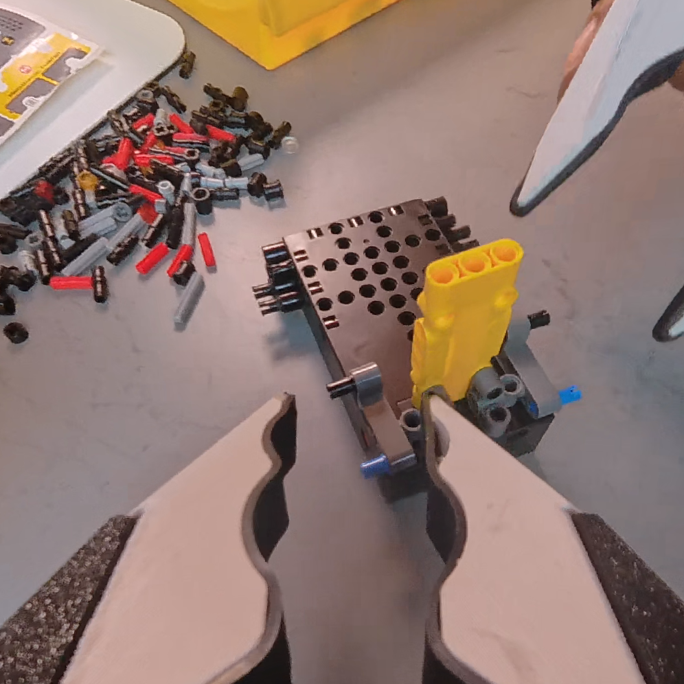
In this picture, how far from the camera is pixel <413, 575>? Answer in cm. Roughly is fine. Answer in JSON.
Answer:
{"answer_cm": 16}
distance from camera to pixel <575, 468>? Answer in cm. Roughly is fine. Answer in JSON.
Answer:
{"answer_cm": 18}
Say the depth of the blue pin at <375, 465>. Answer in cm. Roughly is fine. Answer in JSON.
Answer:
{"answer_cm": 16}
